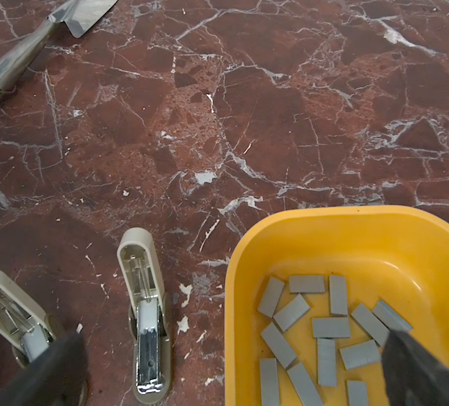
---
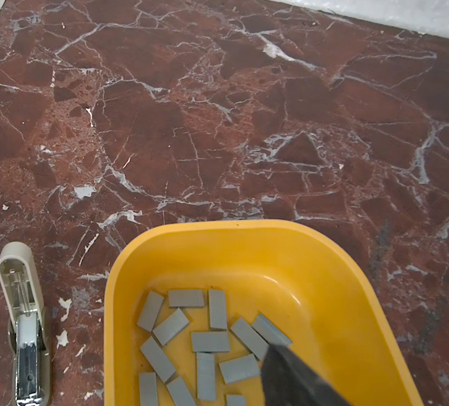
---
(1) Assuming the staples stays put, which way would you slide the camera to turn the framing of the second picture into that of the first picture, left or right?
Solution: left
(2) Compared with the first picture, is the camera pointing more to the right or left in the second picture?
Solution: right
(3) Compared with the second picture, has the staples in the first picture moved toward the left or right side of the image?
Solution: right
